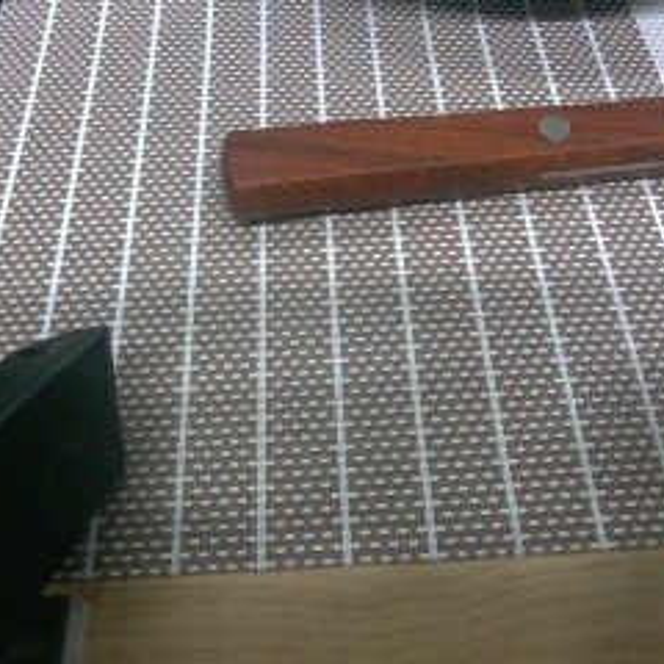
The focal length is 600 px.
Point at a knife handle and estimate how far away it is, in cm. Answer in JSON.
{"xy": [349, 164], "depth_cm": 10.9}
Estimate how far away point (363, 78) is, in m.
0.136
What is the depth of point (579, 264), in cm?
11.3
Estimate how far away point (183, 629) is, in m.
0.085
